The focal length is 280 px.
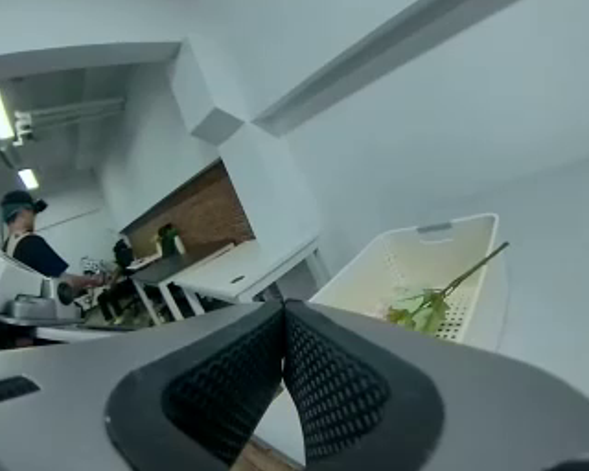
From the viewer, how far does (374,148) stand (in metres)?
1.228

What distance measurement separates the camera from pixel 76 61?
1053 mm

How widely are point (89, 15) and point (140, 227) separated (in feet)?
11.382

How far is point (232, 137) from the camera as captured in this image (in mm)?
1593

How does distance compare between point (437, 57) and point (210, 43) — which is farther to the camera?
point (210, 43)

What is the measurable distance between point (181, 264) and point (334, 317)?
2468 mm

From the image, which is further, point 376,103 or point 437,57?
point 376,103

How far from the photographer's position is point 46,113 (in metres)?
2.171

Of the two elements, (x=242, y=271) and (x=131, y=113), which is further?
(x=131, y=113)

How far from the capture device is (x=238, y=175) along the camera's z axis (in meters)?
1.709

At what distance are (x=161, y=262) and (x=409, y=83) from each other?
2.848 metres

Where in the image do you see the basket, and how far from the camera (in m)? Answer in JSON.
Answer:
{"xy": [481, 247], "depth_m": 0.456}

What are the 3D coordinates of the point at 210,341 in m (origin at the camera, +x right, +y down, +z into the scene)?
(-0.027, 0.035, 0.090)

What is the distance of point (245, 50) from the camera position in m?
1.273

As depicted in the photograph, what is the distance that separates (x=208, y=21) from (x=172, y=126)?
108.9 cm

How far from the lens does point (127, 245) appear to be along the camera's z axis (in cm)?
471.1

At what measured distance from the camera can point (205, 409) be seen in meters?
0.078

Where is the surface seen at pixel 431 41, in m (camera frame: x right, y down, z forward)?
(0.558, -0.730, 0.849)

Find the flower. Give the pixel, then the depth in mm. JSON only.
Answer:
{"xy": [429, 306], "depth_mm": 394}
